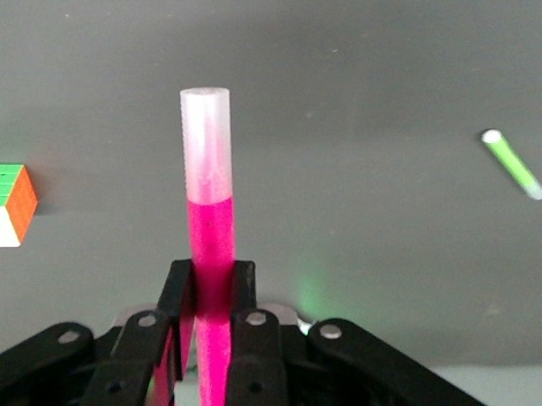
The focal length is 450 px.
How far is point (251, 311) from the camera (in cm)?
12.2
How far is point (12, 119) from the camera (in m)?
0.424
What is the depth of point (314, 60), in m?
0.399
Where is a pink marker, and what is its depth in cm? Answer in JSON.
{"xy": [206, 121], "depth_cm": 14.2}
